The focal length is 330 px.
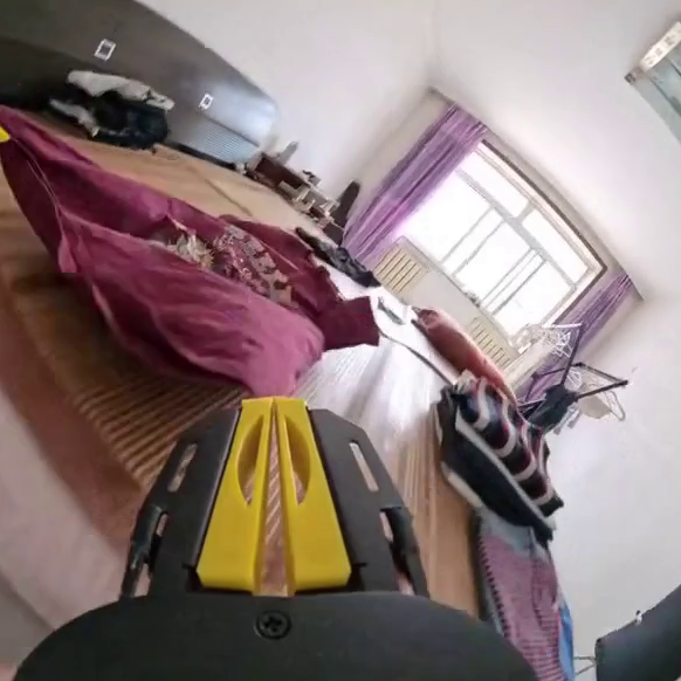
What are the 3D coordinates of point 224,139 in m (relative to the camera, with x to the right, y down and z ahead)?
(-0.884, -1.663, 2.305)

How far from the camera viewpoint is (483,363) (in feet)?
6.221

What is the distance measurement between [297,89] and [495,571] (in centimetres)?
343.5

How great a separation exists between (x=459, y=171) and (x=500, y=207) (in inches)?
34.35

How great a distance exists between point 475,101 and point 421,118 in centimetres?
96.4

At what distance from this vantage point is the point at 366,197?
509.7 cm

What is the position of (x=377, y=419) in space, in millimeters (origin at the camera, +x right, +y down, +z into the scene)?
(95, 194, 810)

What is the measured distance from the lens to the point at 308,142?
331.6 cm

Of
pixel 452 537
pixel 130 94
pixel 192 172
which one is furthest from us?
pixel 192 172

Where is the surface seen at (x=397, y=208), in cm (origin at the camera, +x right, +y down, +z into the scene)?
(94.5, -207.5, 503.5)

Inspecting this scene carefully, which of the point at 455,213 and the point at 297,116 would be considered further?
the point at 455,213

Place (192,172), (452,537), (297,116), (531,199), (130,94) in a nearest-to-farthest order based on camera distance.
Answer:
1. (452,537)
2. (130,94)
3. (192,172)
4. (297,116)
5. (531,199)

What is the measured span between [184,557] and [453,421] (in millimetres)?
966

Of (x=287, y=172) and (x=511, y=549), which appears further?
(x=287, y=172)

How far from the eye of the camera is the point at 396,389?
105.0 cm

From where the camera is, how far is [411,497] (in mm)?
632

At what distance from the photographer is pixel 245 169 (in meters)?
2.695

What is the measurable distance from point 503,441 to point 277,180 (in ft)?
10.039

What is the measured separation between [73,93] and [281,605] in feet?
5.988

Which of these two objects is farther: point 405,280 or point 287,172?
point 405,280

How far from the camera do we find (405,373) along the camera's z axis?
1.223 m

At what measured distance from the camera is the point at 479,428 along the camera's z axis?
2.865ft

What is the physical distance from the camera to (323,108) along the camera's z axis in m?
3.008
